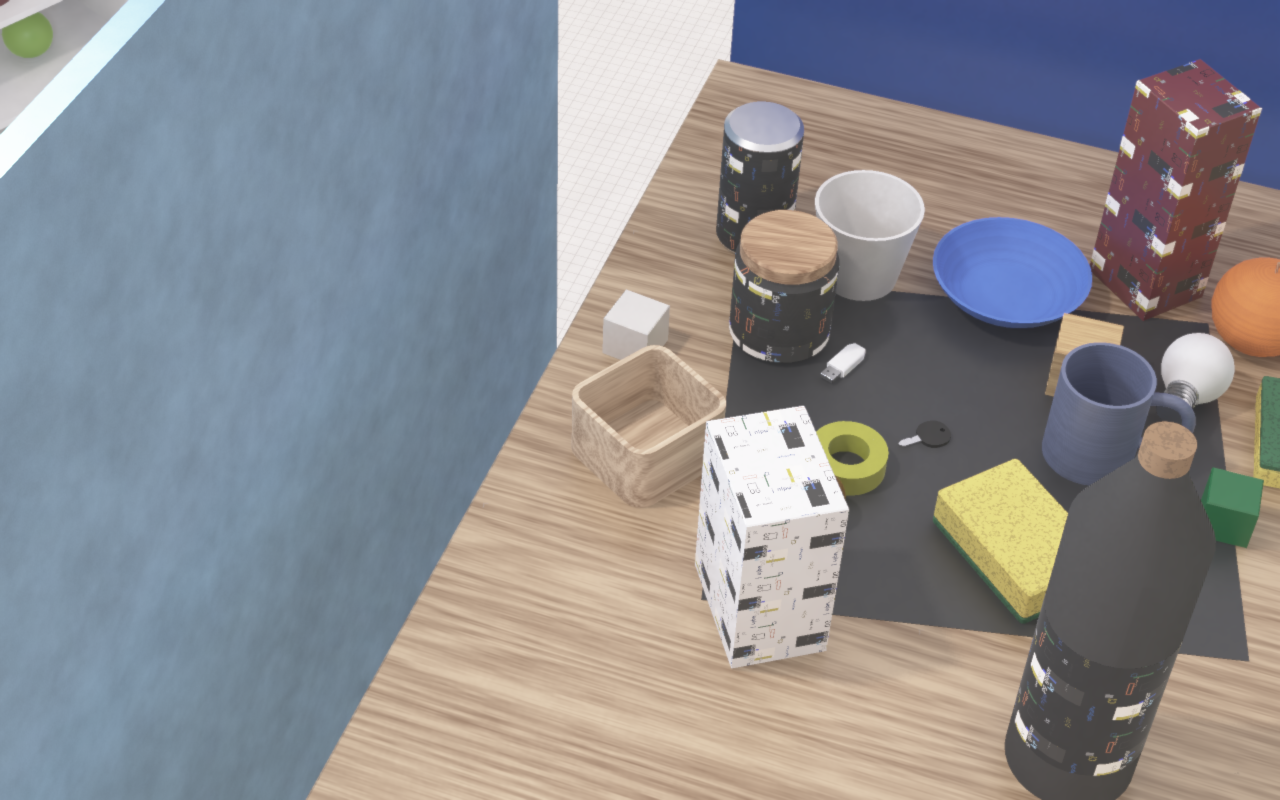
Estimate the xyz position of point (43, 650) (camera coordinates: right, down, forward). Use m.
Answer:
(-0.380, 0.159, 1.272)

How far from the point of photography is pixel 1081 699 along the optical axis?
1.249 meters

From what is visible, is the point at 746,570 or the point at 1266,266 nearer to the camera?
the point at 746,570

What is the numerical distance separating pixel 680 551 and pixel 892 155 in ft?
1.689

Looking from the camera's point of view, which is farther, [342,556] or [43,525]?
[342,556]

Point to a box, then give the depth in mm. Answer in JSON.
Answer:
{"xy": [769, 535], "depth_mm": 1304}

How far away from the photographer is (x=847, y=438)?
5.056 ft

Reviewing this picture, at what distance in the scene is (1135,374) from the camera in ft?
5.000

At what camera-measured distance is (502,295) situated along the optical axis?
6.626 ft

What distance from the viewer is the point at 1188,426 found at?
1509 mm

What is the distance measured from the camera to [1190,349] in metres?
1.568

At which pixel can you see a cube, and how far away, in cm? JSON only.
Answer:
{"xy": [1232, 505], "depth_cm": 147.3}

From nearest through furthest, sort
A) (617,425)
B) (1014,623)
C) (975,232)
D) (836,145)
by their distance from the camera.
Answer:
(1014,623), (617,425), (975,232), (836,145)

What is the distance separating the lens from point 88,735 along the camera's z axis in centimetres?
136.7

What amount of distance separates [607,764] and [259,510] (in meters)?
0.381

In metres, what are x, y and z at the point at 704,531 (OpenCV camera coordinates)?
(0.046, 0.093, 1.417)

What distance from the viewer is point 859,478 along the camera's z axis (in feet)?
4.942

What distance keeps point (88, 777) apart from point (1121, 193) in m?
0.922

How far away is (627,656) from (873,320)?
0.406 meters
